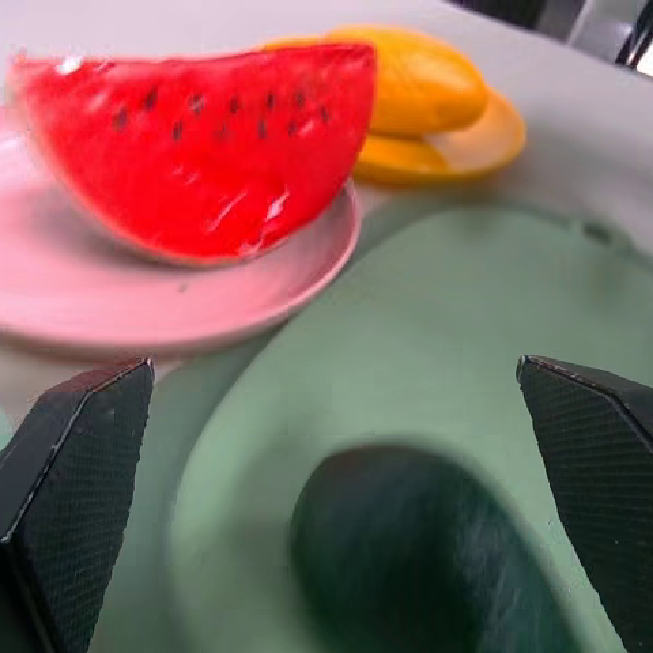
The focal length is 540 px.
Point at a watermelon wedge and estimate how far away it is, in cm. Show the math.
Pixel: (202, 159)
Edges: (191, 60), (199, 264)
Apparent span = √((199 − 191)² + (264 − 60)²) = 204 px
Real span ≈ 7.8 cm
Depth = focal length × real span ÷ apparent span = 540 × 7.8 ÷ 204 = 20.6 cm
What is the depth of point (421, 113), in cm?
32.7
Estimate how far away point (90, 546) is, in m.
0.07
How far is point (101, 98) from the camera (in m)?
0.18
